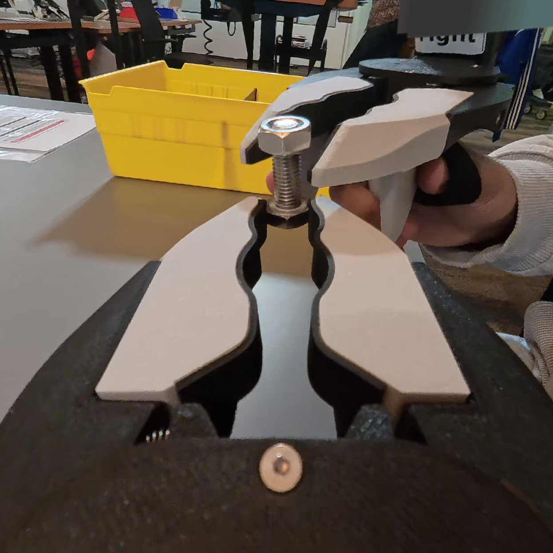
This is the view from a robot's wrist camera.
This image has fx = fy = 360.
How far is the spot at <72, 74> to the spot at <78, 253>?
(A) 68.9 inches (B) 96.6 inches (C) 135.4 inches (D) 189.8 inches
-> (C) 135.4 inches
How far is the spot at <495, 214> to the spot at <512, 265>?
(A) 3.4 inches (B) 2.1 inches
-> (B) 2.1 inches
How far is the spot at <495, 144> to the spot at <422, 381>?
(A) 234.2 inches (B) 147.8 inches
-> (B) 147.8 inches
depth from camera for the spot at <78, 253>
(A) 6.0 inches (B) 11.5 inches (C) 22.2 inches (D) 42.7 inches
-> (B) 11.5 inches
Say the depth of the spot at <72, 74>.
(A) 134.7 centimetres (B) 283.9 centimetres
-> (B) 283.9 centimetres
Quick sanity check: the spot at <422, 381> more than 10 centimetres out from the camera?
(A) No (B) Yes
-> (A) No
